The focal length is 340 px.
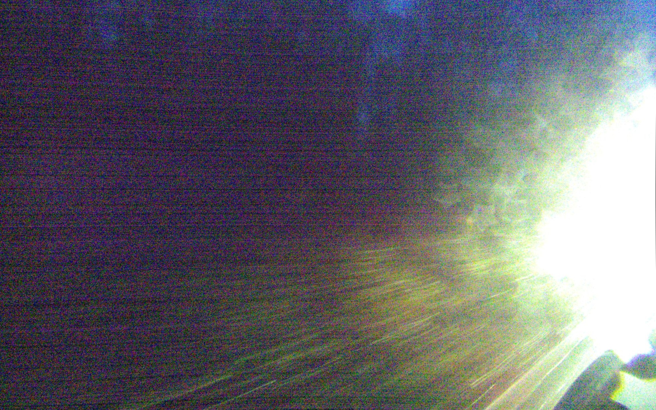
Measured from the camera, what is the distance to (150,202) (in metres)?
3.92

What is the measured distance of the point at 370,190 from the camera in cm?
726

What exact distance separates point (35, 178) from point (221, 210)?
7.27 feet

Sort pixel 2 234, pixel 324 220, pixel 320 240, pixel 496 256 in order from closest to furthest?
pixel 2 234, pixel 320 240, pixel 324 220, pixel 496 256

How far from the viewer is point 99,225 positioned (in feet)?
10.7

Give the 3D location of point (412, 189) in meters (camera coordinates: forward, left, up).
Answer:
(8.28, -2.18, 0.27)

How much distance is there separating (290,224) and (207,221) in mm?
1042

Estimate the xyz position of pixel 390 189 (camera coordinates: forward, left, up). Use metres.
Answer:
(7.75, -1.52, 0.26)

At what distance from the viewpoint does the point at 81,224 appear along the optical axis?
10.6 ft

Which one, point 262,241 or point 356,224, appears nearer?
point 262,241

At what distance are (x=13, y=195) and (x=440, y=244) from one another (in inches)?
221

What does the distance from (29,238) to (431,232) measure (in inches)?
210

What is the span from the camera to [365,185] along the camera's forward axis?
7789mm

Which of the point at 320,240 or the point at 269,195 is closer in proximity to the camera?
the point at 320,240

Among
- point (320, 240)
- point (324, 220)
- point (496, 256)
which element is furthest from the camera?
point (496, 256)

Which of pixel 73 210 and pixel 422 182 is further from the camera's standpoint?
pixel 422 182

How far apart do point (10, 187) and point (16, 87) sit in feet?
5.14

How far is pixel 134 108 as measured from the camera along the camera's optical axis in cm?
640

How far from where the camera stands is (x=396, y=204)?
21.7ft

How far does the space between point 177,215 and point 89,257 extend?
1.05 m

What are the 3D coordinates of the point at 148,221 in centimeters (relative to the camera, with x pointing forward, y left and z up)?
(356, 184, -21)

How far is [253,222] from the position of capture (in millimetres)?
4177

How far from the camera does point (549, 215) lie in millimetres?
10415
